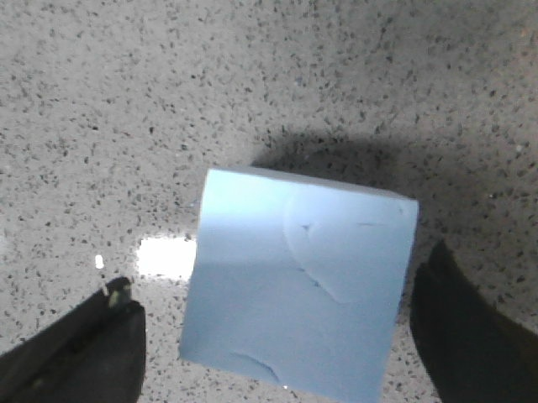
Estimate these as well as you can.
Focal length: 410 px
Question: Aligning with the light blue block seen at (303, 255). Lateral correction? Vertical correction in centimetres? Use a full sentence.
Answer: Lining up the fingers on the light blue block seen at (303, 255) means moving them 0.8 centimeters right and 1.3 centimeters up.

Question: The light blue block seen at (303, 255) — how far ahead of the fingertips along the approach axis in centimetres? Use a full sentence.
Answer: Looking down the gripper's axis, the fingertips are behind the light blue block seen at (303, 255) by 0.5 centimeters.

